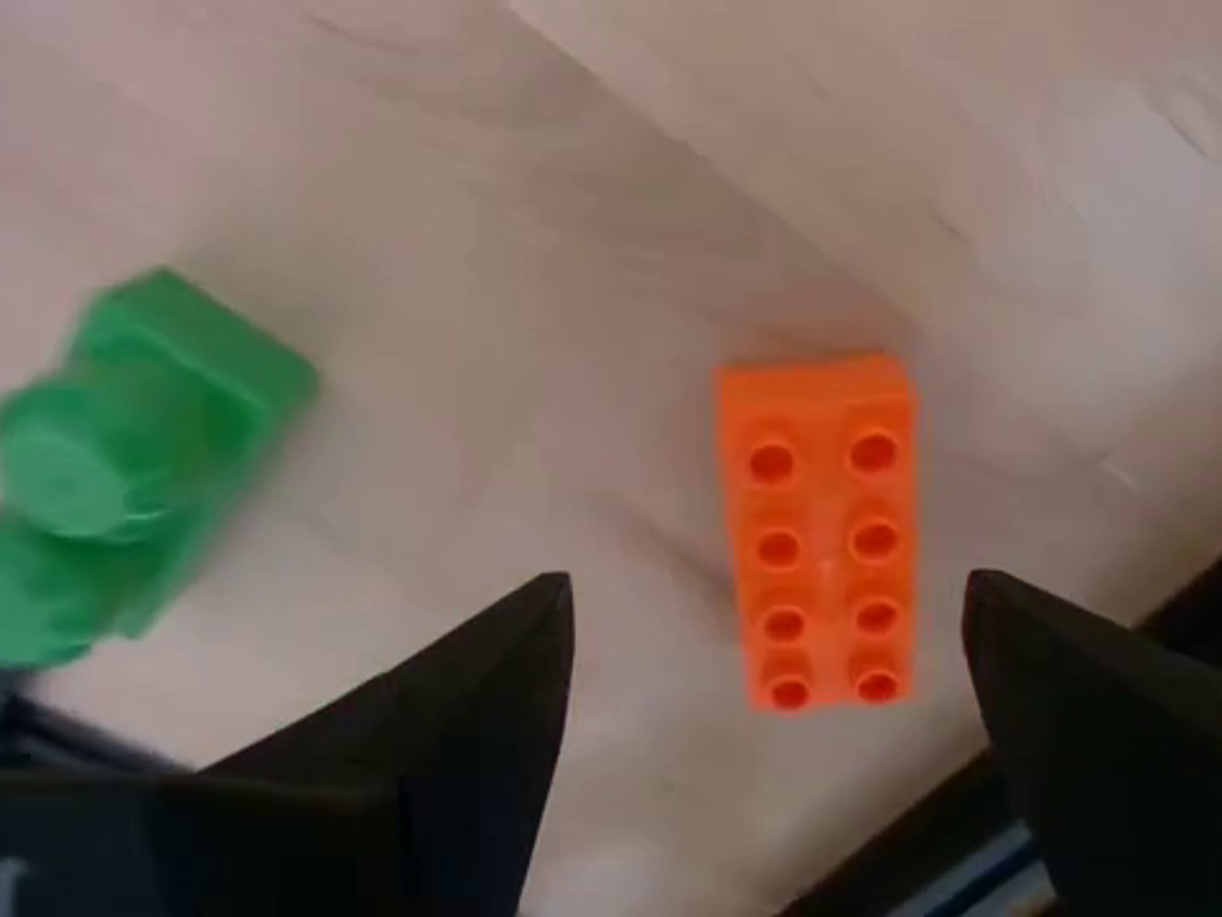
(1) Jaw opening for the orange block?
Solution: Close to 3.2cm.
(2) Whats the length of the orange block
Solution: 6.5cm, roughly.
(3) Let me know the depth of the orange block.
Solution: Estimated at 14.1cm.
